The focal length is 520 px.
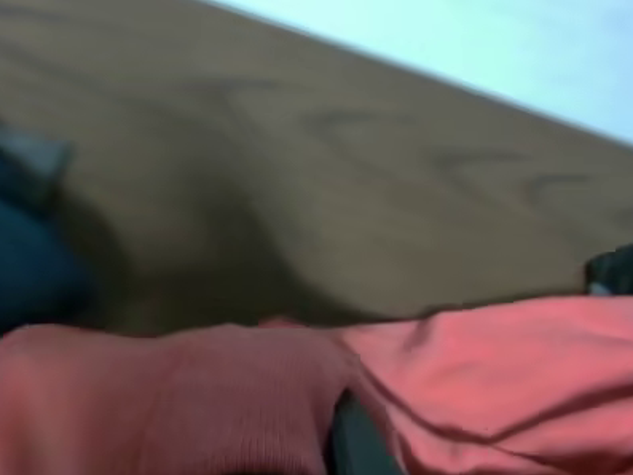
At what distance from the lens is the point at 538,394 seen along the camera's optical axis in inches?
11.63

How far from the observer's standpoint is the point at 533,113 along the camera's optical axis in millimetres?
519

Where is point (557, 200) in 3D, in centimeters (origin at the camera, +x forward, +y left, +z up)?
(47.4, -22.1, 3.4)

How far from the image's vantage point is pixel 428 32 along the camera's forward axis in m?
0.450

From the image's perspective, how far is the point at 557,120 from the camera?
525 mm

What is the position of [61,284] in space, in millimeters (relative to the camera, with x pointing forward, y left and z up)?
(217, 107, -20)

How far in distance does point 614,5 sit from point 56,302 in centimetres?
45.0

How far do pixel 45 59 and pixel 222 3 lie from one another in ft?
0.518

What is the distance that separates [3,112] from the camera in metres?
0.341

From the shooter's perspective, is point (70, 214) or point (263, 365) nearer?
point (263, 365)

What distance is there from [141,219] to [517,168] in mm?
334

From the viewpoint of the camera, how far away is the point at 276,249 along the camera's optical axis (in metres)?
0.361

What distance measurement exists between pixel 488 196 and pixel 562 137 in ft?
0.440

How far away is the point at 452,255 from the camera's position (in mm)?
408

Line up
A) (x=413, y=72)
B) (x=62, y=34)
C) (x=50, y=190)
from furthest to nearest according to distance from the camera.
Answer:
(x=413, y=72), (x=62, y=34), (x=50, y=190)

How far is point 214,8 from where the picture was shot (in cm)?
44.4

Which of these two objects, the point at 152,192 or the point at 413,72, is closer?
the point at 152,192

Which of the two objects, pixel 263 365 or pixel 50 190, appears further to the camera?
pixel 50 190

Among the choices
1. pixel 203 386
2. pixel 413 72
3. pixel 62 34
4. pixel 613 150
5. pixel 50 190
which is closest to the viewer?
pixel 203 386

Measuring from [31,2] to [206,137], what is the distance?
0.559 ft

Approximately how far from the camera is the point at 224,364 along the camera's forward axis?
8.6 centimetres

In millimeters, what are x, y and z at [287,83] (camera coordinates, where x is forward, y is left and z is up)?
(432, 24, 129)

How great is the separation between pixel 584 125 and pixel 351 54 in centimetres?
25.3
